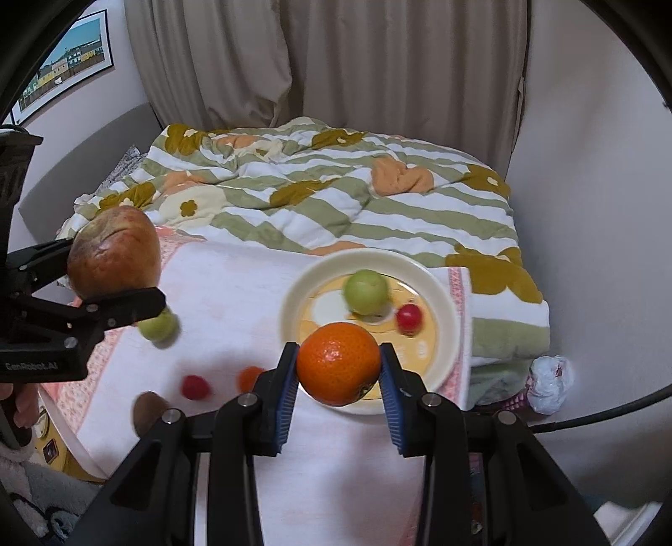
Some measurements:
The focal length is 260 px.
Does the green fruit located at 365,290 have a width larger than 30 mm? Reply YES or NO.
YES
What's the depth to the brown apple located at 117,264, in millimeters? Reply in plain English.
96 mm, roughly.
Can you tell whether the orange located at 339,357 is broader than 70 mm? Reply YES or NO.
NO
How far should the jaws open to grab the small red fruit located at 409,315, in millimeters? Reply in plain English.
About 30 mm.
Given the orange located at 339,357 and the green fruit located at 365,290, return the one closer to the camera. Reply in plain English.
Pretty sure it's the orange.
